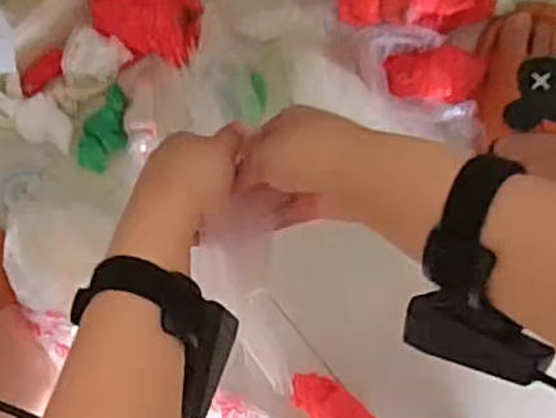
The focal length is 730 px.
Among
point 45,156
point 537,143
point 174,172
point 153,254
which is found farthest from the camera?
point 45,156

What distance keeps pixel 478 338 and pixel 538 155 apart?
35.3 centimetres

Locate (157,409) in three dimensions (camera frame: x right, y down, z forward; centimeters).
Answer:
(-5.8, 9.5, 33.8)

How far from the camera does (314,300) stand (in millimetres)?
746

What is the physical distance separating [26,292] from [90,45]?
24.7cm

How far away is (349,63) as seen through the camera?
0.71m

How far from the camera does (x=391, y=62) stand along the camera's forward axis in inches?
28.53

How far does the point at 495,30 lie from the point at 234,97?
0.31 m

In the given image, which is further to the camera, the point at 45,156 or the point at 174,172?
the point at 45,156

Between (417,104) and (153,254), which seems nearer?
(153,254)

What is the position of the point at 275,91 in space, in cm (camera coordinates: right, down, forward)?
(-0.6, -11.4, 73.1)

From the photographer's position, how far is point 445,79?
720mm

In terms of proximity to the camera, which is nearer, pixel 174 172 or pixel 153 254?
pixel 153 254

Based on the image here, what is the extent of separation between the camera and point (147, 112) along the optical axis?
73.4cm

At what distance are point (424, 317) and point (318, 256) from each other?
0.34 m

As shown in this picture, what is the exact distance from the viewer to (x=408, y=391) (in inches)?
29.81

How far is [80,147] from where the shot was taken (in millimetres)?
737

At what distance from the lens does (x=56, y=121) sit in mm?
729

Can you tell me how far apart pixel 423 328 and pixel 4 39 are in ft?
1.48

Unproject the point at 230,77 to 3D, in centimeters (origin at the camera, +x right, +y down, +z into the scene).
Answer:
(-3.9, -10.0, 57.4)

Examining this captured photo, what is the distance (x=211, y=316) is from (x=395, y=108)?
1.159 ft

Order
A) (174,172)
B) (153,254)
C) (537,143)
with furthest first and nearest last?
(537,143), (174,172), (153,254)

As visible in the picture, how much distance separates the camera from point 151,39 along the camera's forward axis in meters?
0.72
